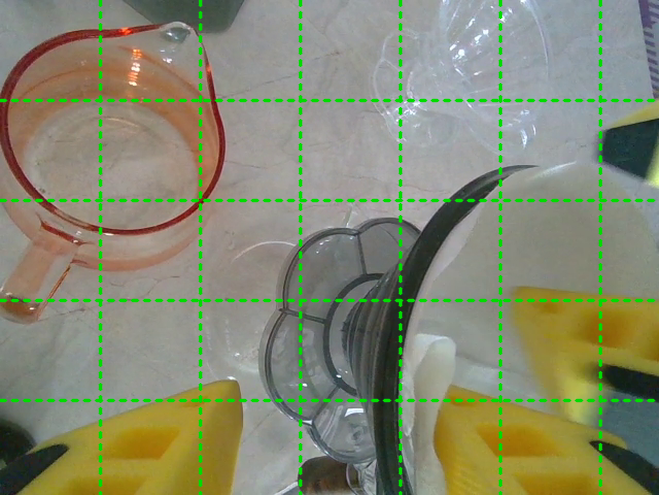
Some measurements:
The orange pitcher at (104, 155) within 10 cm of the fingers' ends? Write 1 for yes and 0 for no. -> 0
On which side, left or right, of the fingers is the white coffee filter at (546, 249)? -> right
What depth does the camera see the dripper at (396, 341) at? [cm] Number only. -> 7.7
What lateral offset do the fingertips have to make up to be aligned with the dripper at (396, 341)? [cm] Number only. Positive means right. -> 1.3
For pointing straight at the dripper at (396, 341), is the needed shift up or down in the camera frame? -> up
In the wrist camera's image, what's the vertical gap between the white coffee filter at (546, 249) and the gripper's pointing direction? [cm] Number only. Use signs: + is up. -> 1.9
